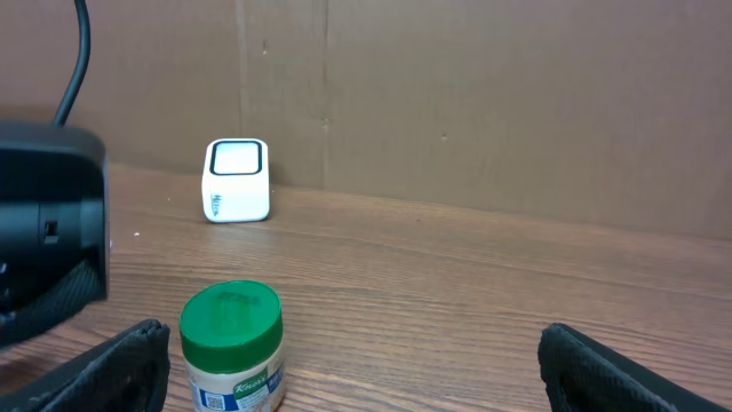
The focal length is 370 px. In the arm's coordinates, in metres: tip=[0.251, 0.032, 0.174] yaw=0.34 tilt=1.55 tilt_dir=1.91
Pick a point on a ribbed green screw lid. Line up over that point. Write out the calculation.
Ribbed green screw lid: at (232, 314)
Going straight down, the gripper lands: below the picture
Offset right in the picture ~ -0.080 m
Offset up in the picture ~ 0.121 m
Picture right, in the arm's axes = (cos(yaw), sin(yaw)) = (cos(0.34), sin(0.34)) = (0.943, 0.333)
Picture up, in the arm's axes = (-sin(yaw), cos(yaw)) = (-0.333, 0.943)
Move = offset right * picture right + offset up * picture up = -0.080 * (0.943, 0.333) + 0.121 * (-0.333, 0.943) = (-0.116, 0.087) m
New position = tip + move = (0.251, 0.032) + (-0.116, 0.087) = (0.135, 0.119) m
Distance to move = sqrt((-0.116)**2 + 0.087**2) = 0.145 m
Lined up already (within 0.02 m)? 0.145 >= 0.02, so no
